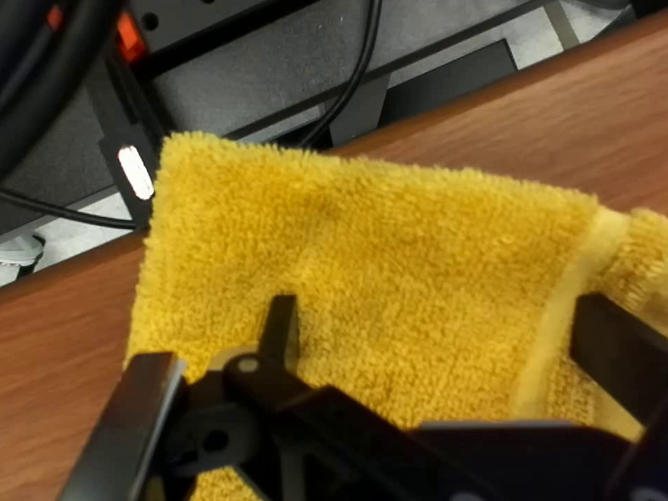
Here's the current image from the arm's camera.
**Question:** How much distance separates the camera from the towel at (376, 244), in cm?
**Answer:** That's 15.8 centimetres.

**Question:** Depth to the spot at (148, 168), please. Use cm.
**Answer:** I'd estimate 19.8 centimetres.

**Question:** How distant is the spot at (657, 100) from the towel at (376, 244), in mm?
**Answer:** Approximately 105 millimetres.

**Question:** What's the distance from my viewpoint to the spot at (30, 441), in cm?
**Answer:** I'd estimate 18.6 centimetres.

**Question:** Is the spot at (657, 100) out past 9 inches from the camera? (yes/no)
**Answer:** No

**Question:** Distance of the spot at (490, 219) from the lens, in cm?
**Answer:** The camera is 15.1 centimetres from the spot at (490, 219).

